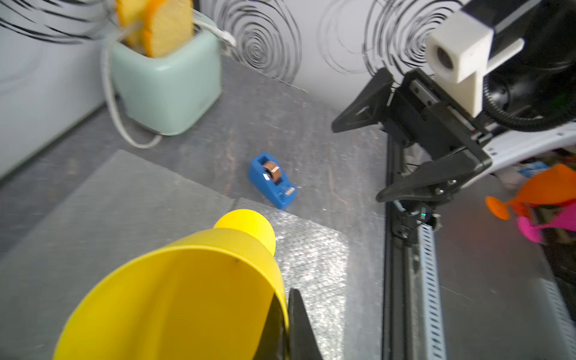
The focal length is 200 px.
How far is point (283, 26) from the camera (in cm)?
60.3
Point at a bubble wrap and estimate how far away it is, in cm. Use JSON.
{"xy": [310, 256], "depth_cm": 41.1}
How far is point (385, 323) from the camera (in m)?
0.381
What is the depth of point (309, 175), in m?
0.511
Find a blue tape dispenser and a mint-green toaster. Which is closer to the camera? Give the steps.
Blue tape dispenser: at (267, 176), depth ≈ 42.3 cm
Mint-green toaster: at (169, 89), depth ≈ 36.7 cm
Compare the depths: 36.7 < 42.3
Closer: mint-green toaster
